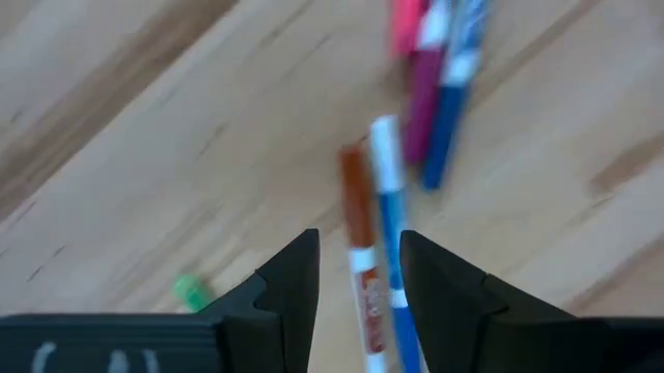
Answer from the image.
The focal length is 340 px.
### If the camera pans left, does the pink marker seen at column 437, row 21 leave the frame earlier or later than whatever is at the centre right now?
earlier

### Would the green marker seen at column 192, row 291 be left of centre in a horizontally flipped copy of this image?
no

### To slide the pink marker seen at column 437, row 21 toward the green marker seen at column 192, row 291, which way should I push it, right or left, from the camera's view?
left

